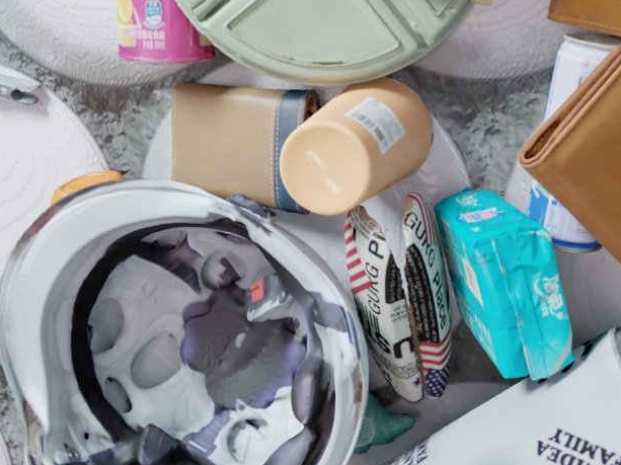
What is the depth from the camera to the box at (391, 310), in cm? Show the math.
Opposite edges: (381, 196), (416, 402)
Real span parallel to the image plane ≈ 14.1 cm
Apparent span = sqrt((416 - 381)^2 + (402 - 196)^2) = 209 px
Focal length ≈ 930 px
Distance from the camera = focal length * real span / apparent span = 930 * 14.1 / 209 = 62.7 cm
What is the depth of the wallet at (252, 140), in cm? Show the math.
Opposite edges: (171, 106), (319, 106)
Real span parallel to the image plane ≈ 10.8 cm
Apparent span = 319 - 171 = 148 px
Distance from the camera = focal length * real span / apparent span = 930 * 10.8 / 148 = 67.9 cm
